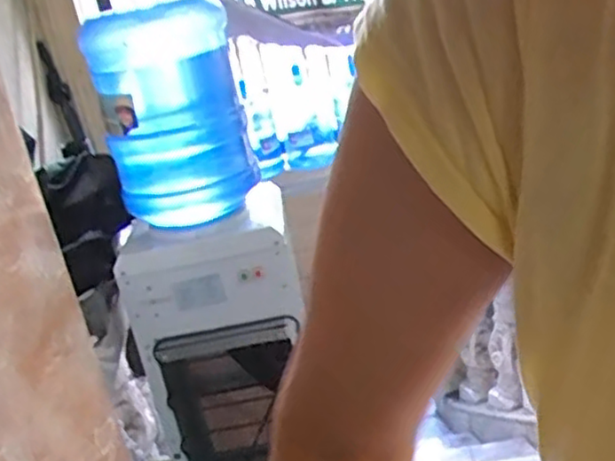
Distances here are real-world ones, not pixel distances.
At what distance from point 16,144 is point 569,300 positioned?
683 millimetres

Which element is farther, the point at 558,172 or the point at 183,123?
the point at 183,123

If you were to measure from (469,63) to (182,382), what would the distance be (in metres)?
1.187

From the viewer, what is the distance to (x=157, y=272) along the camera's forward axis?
1.249 metres

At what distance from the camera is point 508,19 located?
0.685 ft

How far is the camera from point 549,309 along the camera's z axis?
0.243 meters

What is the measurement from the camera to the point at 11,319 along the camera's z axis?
0.690m

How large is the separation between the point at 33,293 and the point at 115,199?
0.683 m

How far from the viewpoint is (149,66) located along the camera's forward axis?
1.137 meters

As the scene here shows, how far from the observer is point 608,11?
0.197 meters

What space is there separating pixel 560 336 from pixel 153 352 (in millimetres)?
1131

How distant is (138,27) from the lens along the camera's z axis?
118.7cm

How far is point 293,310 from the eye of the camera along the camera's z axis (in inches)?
50.59

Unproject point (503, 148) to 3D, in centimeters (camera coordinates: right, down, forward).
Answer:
(6.3, -2.6, 22.7)

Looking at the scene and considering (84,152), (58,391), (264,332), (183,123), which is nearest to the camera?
(58,391)

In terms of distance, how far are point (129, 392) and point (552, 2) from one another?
1673 millimetres

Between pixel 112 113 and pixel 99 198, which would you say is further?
pixel 99 198

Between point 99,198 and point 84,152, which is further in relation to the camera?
point 84,152

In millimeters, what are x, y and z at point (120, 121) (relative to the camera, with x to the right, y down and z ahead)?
(-315, -183, 1185)

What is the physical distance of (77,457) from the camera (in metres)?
0.776

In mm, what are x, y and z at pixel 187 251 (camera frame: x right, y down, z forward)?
(-213, 37, 1256)

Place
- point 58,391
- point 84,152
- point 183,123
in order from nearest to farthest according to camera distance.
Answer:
point 58,391, point 183,123, point 84,152

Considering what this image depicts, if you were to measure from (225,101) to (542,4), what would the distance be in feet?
3.457
